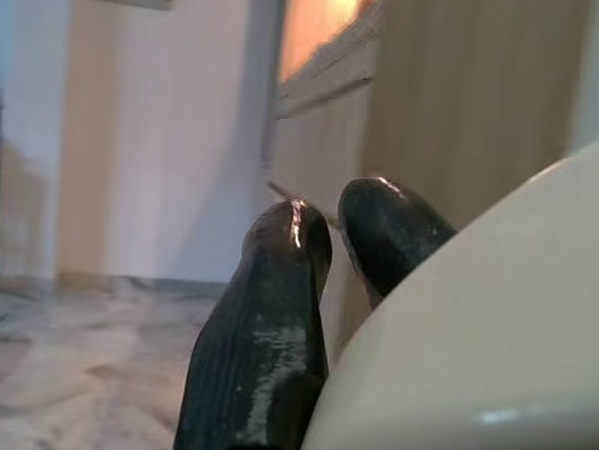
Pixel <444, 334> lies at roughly 3 in from the camera.
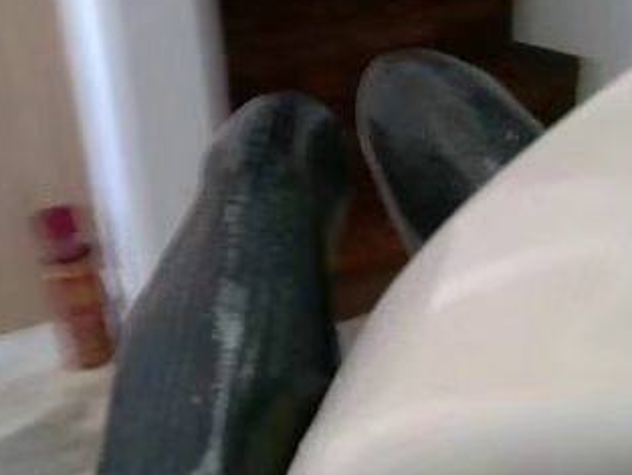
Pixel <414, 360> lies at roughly 3 in from the camera.
